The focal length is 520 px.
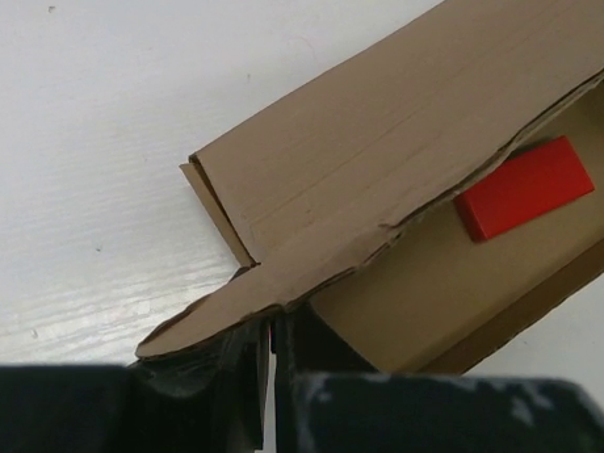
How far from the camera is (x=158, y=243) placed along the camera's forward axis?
0.768 feet

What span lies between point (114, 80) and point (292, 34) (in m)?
0.09

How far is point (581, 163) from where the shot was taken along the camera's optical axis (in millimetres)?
243

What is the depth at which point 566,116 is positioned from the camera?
262 mm

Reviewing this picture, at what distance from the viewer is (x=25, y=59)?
0.24m

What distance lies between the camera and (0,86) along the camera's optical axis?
0.789ft

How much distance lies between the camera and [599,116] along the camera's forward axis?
264 mm

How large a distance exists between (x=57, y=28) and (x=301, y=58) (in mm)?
123

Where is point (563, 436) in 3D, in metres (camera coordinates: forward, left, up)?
(0.032, -0.016, -0.013)

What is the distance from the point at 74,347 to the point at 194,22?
0.548 ft

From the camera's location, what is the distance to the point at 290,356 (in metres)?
0.08

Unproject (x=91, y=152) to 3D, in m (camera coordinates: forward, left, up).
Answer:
(0.239, 0.099, 0.035)

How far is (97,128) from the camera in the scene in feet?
0.79

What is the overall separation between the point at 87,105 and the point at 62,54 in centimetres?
3.0

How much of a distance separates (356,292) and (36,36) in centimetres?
20.0

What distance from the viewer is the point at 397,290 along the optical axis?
0.24 m

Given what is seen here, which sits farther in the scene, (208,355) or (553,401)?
(208,355)

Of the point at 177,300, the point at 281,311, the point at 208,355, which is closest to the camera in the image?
the point at 208,355

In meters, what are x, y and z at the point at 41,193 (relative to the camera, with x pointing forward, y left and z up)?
(0.232, 0.120, 0.015)

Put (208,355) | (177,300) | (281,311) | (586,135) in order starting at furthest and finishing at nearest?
(586,135), (177,300), (281,311), (208,355)

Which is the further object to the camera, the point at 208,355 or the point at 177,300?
the point at 177,300

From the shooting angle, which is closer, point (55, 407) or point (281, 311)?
point (55, 407)

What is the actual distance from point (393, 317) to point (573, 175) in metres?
0.11
